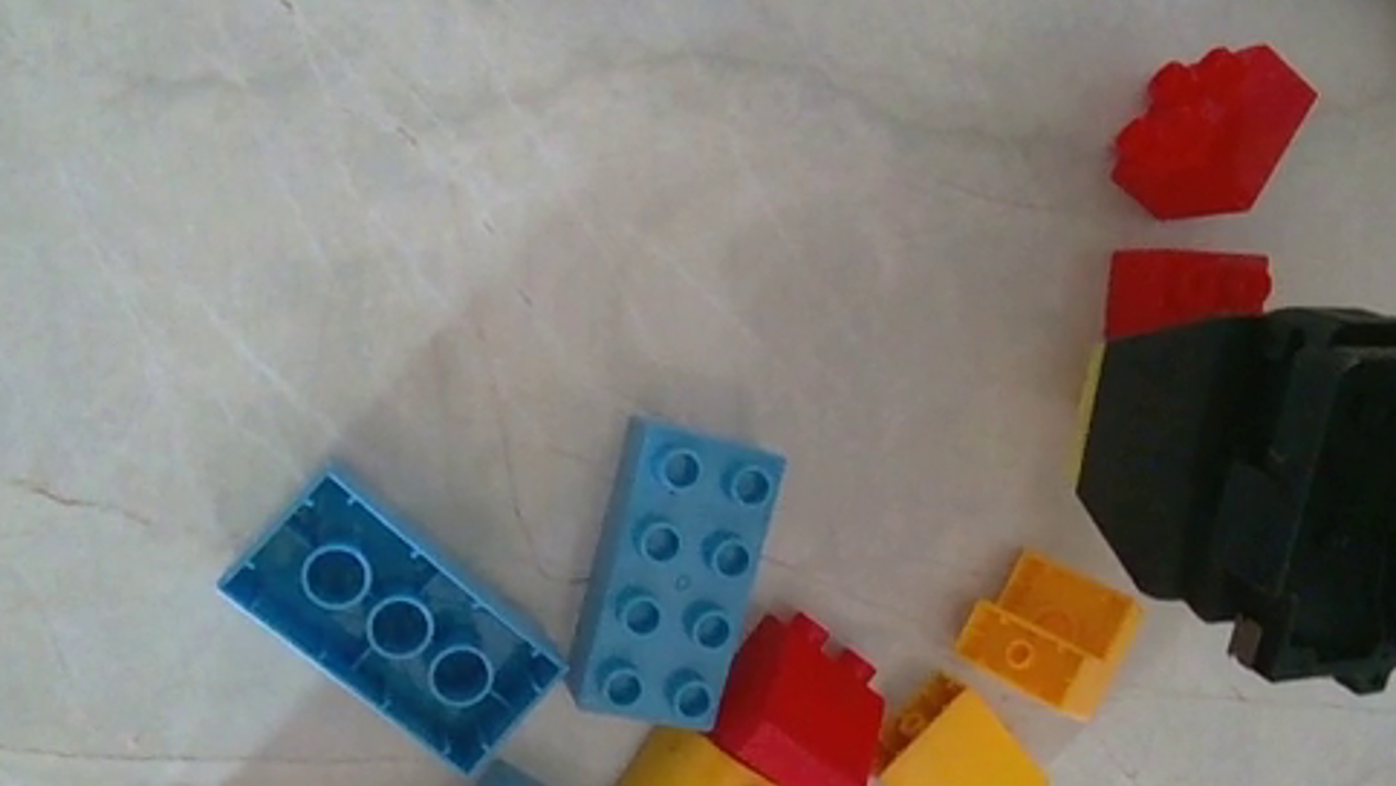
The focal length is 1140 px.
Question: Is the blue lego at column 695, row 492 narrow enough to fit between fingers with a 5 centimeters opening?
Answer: Yes

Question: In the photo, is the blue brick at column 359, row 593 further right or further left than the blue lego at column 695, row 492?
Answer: Left

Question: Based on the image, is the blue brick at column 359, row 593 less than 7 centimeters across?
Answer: Yes

